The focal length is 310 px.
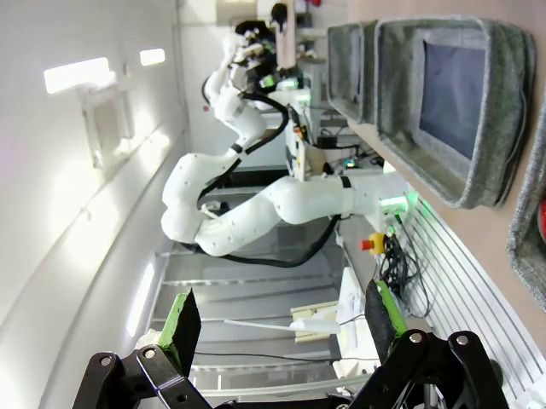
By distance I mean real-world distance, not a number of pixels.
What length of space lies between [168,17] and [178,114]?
1.776 metres

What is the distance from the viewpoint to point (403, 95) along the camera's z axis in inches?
19.91

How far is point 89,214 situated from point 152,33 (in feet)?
10.016

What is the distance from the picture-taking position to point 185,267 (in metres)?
3.886

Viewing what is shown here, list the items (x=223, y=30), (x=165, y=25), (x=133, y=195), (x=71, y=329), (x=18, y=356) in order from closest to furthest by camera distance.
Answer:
1. (x=18, y=356)
2. (x=71, y=329)
3. (x=133, y=195)
4. (x=165, y=25)
5. (x=223, y=30)

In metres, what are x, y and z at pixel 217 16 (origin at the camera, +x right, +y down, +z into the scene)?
(-0.979, -3.630, 4.951)

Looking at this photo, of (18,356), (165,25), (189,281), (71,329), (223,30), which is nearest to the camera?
(18,356)

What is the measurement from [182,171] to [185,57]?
527.8 cm

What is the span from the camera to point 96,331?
2.009 metres

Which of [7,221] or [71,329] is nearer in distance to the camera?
[7,221]

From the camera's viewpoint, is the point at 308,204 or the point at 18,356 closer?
the point at 308,204

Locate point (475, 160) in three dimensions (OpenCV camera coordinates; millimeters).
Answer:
(213, -54, 273)

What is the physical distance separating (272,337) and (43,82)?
3.254 meters

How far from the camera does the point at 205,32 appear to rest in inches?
199.42

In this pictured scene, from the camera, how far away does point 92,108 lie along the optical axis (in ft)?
7.346

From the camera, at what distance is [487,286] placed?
508 mm

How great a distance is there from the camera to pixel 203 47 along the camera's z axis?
5.166 metres

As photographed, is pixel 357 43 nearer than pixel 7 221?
Yes

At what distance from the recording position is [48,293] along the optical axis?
153.4 centimetres

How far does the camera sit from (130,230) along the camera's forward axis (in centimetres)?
294.0

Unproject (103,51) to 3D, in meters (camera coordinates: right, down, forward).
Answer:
(-1.583, -1.533, 2.404)

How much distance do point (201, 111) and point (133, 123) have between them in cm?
274.8

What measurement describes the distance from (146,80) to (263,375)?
374.3cm
